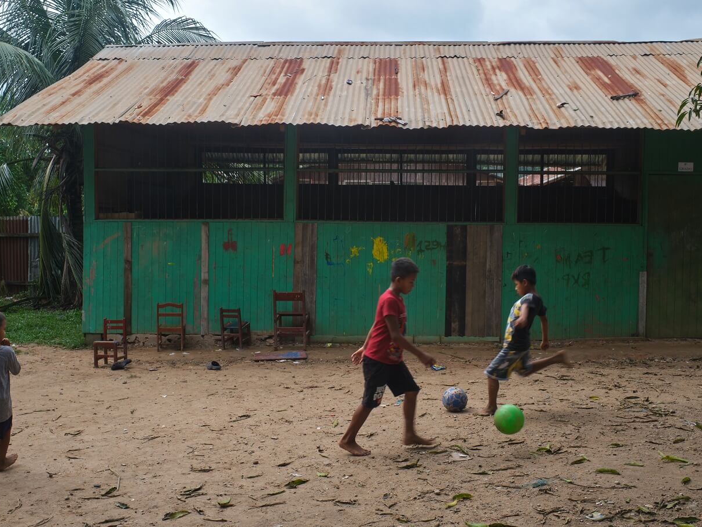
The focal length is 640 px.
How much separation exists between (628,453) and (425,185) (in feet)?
18.9

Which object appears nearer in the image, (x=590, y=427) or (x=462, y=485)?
(x=462, y=485)

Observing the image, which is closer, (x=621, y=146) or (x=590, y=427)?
(x=590, y=427)

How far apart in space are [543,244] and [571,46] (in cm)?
443

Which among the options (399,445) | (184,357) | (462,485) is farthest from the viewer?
(184,357)

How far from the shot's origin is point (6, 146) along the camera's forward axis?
45.3 feet

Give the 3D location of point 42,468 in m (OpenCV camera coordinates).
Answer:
(-2.11, 1.40, 4.37)

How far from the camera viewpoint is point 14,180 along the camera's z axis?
12353mm

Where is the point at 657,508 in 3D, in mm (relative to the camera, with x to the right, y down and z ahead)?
(1659, 1323, 3509)

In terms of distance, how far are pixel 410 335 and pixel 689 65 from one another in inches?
249

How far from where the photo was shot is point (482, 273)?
9291 millimetres

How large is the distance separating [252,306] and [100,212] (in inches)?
104

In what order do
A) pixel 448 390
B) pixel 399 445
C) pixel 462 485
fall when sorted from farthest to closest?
1. pixel 448 390
2. pixel 399 445
3. pixel 462 485

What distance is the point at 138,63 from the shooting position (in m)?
11.0

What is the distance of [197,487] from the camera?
3.96 meters

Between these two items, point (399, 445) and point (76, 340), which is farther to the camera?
point (76, 340)

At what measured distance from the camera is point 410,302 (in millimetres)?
9281

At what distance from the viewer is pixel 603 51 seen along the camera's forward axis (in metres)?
11.2

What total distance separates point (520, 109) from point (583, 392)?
163 inches

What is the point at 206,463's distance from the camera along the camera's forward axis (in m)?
4.42

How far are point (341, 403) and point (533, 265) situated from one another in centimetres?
429

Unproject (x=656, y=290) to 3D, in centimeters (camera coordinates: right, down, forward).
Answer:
(437, 39, 928)

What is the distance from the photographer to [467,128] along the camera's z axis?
978 cm
